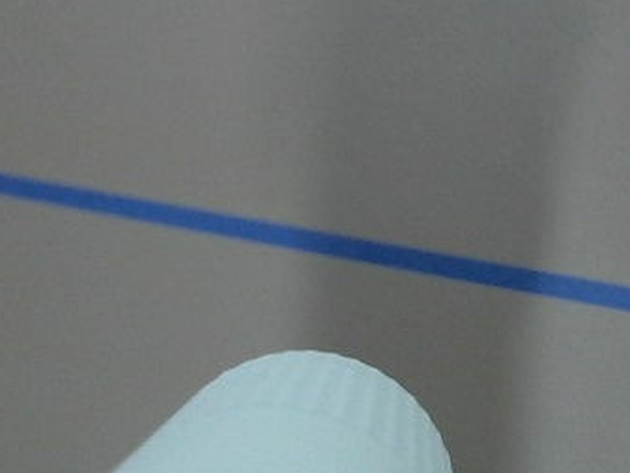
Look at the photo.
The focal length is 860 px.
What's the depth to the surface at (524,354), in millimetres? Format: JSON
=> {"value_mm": 386}
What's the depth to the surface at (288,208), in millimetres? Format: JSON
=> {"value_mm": 413}
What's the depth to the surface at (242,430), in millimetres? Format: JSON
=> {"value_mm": 144}
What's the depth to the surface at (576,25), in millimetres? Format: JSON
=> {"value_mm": 369}
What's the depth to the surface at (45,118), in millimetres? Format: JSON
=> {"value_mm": 445}
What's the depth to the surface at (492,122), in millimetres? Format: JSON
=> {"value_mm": 383}
